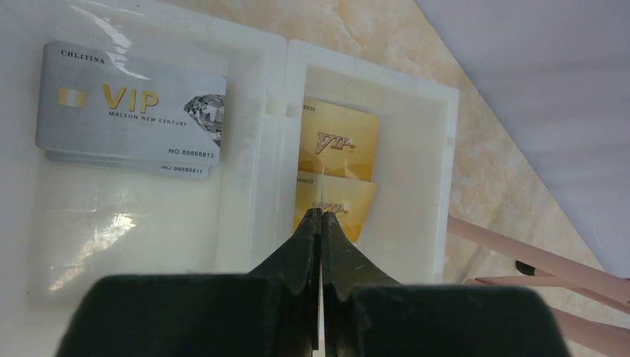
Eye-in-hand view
1. distance the spot at (258, 132) and the spot at (348, 199)
I need it in inches.
approx. 4.3 in
2. What is the distance between the camera and the spot at (422, 166)? I need it in inches.
approx. 8.6 in
3. Estimate the camera's range to the spot at (348, 199). I need it in inches.
approx. 9.5 in
4. Find which of the spot at (429, 175) and the spot at (258, 132) lies farther from the camera.
the spot at (429, 175)
5. For this image, determine the depth of the spot at (105, 212). I need it in inches.
approx. 7.4 in
6. what depth is the spot at (25, 256) at
I need it in inches.
approx. 6.7 in
